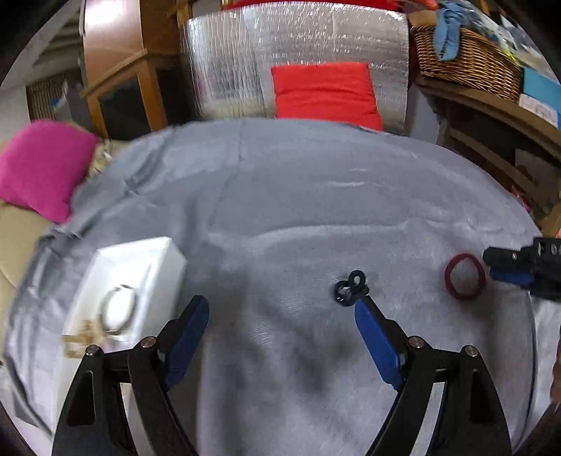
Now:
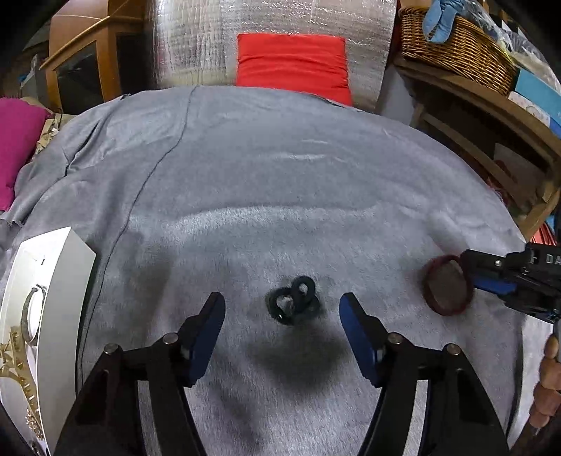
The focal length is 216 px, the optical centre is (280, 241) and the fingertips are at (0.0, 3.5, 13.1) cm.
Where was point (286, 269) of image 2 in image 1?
[343, 268]
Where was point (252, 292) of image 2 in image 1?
[319, 285]
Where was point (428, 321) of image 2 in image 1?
[449, 304]
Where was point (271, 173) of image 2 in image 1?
[323, 198]
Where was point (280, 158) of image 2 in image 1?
[329, 186]
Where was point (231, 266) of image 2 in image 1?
[301, 268]
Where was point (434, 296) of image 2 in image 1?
[454, 285]
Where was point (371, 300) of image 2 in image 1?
[404, 290]
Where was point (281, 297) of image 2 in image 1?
[341, 287]
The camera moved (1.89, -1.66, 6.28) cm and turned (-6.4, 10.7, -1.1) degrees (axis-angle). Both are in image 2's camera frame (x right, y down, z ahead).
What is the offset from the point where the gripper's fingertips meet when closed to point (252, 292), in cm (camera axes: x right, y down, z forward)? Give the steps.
Same point in image 1: (319, 285)
Lens distortion: small
Without the rotation = (319, 285) rotated by (6.4, -10.7, 1.1) degrees = (277, 260)
Parallax in y = 260 - 292 = -32 px
Pixels from centre = 260 - 241 = 19 px
Depth = (focal length × move down - pixels from centre × move ahead) / parallax = (216 × (-1.66) - 19 × 6.28) / (-32) = (-358.56 - 119.32) / (-32) = -477.88 / (-32) = 14.9 cm
Right of the camera = (x - centre x) × depth / focal length = (252 - 280) × 14.9 / 216 = -1.9 cm
Down from the camera = (y - centre y) × depth / focal length = (292 - 241) × 14.9 / 216 = 3.5 cm
From the fingertips = (right, down, depth) - fingertips = (-1.9, 3.5, 14.9) - (0.0, 3.5, 13.1) = (-1.9, 0.0, 1.8) cm
Between the fingers? no
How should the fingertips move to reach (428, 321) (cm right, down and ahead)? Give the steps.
Same point in image 1: (449, 304)
Lens distortion: significant, but it mostly cancels in the depth
Without the rotation = (449, 304) rotated by (6.4, -10.7, 1.1) degrees = (388, 275)
Parallax in y = 275 - 321 = -46 px
Pixels from centre = 275 - 241 = 34 px
Depth = (focal length × move down - pixels from centre × move ahead) / parallax = (216 × (-1.66) - 34 × 6.28) / (-46) = (-358.56 - 213.52) / (-46) = -572.08 / (-46) = 12.4 cm
Right of the camera ≈ 11.0 cm
Down from the camera ≈ 6.0 cm
From the fingertips = (right, down, depth) - fingertips = (11.0, 6.0, 12.4) - (0.0, 3.5, 13.1) = (11.0, 2.5, -0.7) cm
Between the fingers? no
